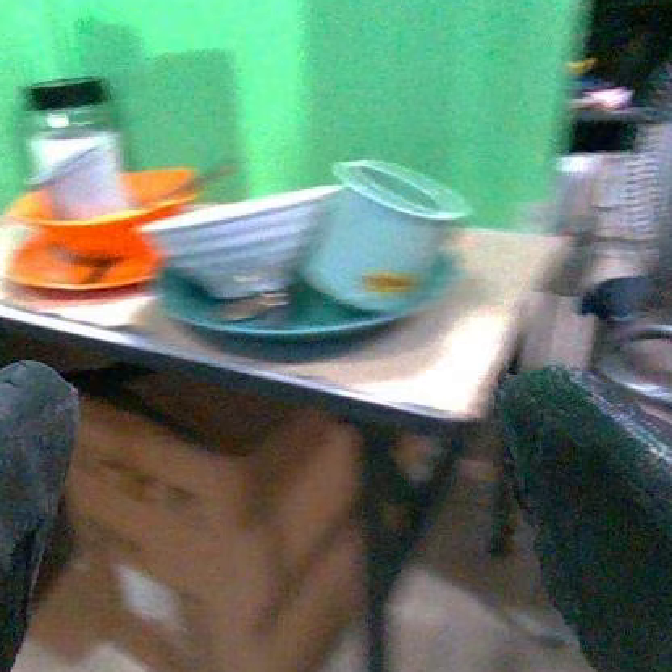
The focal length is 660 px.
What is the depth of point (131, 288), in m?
0.553
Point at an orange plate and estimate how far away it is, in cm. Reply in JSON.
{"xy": [39, 264], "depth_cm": 61.1}
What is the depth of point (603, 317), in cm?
103.7
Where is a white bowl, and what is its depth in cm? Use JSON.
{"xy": [239, 247], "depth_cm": 44.1}
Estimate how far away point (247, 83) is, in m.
0.703
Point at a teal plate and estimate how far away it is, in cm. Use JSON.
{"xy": [315, 319], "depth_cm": 44.6}
